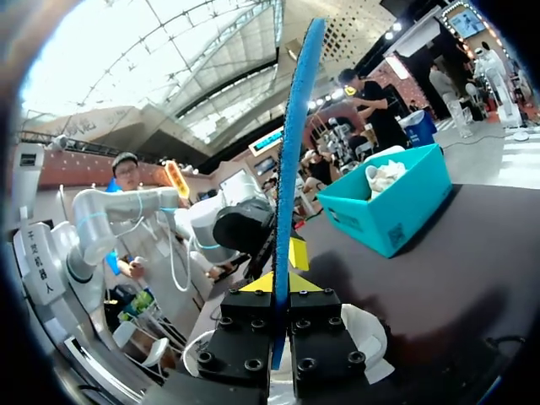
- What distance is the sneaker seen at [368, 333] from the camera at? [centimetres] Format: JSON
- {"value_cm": 13}
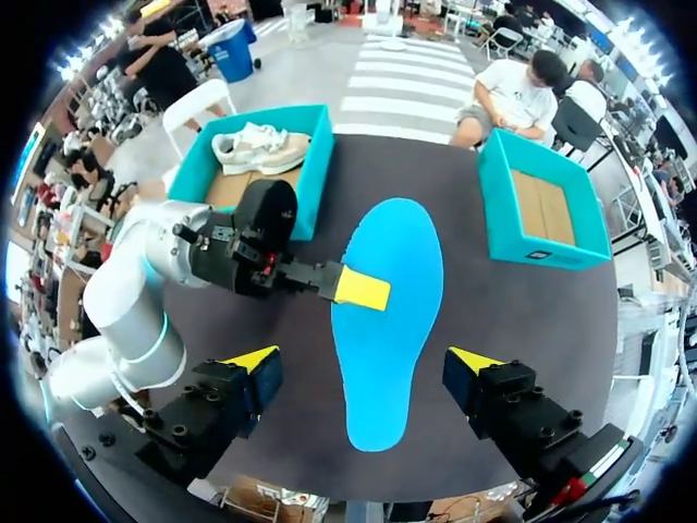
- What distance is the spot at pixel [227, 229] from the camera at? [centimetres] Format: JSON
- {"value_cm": 16}
